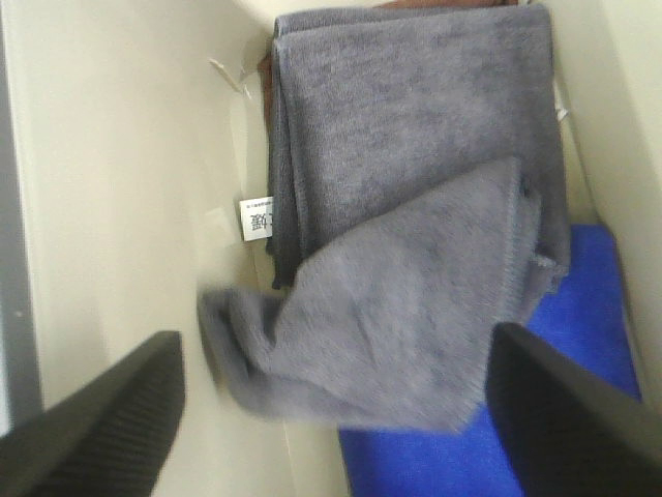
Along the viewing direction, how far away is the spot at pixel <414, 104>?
30.9 centimeters
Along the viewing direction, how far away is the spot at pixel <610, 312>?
29.7 centimeters
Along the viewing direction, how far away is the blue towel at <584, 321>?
29.8 centimeters
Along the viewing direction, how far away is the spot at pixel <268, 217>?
32.4 centimeters
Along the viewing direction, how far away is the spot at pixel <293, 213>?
31.4 centimeters
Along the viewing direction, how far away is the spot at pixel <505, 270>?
23.8 centimeters
